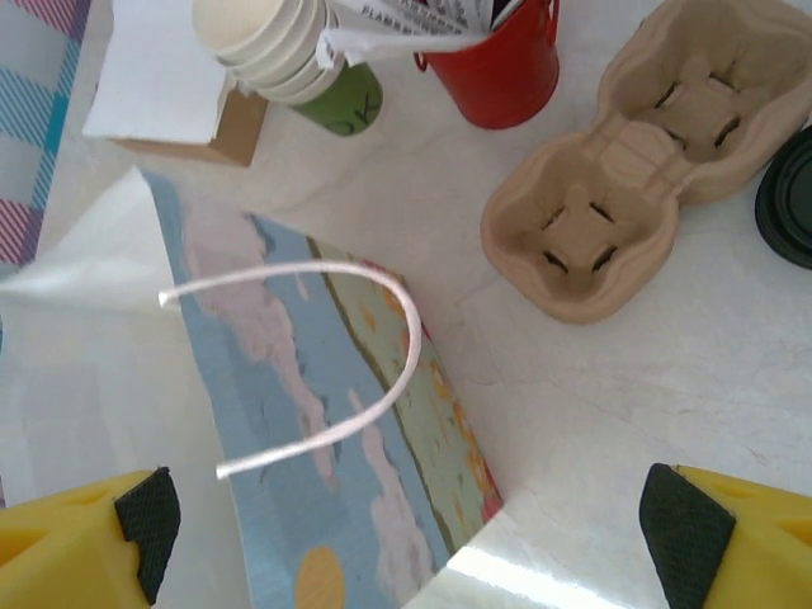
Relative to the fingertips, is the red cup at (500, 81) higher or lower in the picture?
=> higher
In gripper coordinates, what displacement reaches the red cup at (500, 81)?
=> 7.0 cm right; 6.0 cm up; 32.9 cm forward
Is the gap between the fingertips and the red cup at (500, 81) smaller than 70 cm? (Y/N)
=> Y
